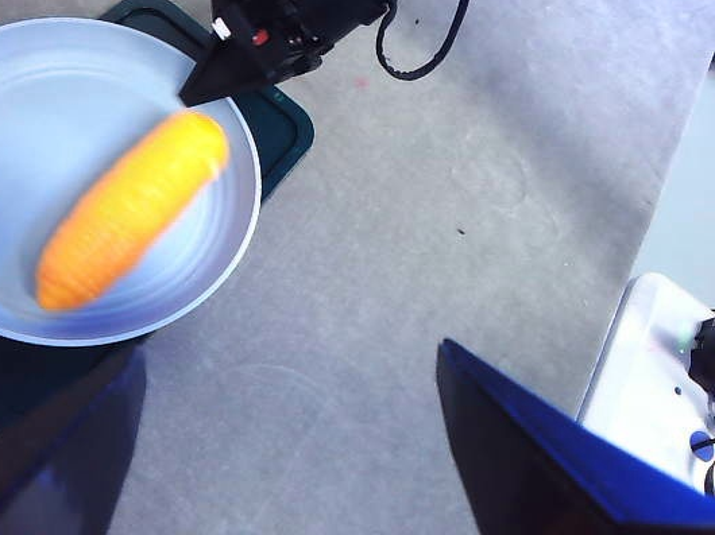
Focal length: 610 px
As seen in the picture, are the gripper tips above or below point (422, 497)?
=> Above
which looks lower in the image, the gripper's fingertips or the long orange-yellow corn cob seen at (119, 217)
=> The gripper's fingertips
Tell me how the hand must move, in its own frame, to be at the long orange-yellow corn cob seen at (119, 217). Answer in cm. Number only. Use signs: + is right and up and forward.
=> [-9.3, -4.6, 19.9]
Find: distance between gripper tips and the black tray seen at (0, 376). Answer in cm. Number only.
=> 24.8
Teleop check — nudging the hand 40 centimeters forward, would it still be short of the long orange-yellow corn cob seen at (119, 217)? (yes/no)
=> No
